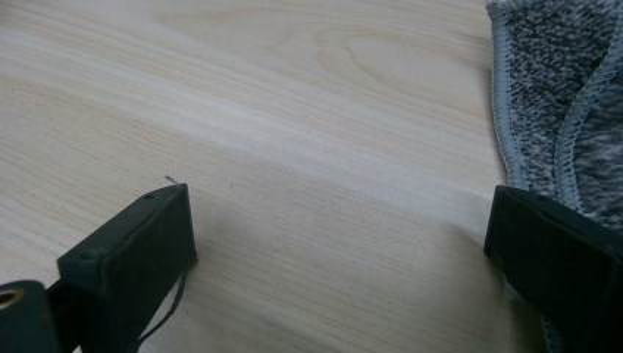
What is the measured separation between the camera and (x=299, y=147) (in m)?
0.115

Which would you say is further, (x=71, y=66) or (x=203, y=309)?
(x=71, y=66)

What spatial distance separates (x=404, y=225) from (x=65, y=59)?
155 mm

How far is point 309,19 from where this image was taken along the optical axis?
0.149 metres

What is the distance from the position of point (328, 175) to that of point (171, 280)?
0.058 m

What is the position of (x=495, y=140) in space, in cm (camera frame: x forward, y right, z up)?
(11.7, 6.8, 1.3)

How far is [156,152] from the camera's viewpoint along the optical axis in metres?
0.114

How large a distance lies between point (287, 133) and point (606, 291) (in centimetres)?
9.4

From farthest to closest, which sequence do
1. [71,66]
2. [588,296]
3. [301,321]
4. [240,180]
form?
[71,66], [240,180], [301,321], [588,296]

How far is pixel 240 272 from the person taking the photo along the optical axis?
95mm

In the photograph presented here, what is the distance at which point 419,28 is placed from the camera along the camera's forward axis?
146 millimetres

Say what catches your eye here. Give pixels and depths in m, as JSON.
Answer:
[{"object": "grey cloth", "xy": [564, 88], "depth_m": 0.110}]

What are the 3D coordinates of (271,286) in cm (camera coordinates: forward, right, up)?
(9.3, -1.2, -3.2)

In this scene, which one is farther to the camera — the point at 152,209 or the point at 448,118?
the point at 448,118

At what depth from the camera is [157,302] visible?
0.069 m

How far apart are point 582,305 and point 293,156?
3.33 inches

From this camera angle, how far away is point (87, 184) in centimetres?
10.8

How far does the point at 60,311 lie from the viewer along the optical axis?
5.0 cm
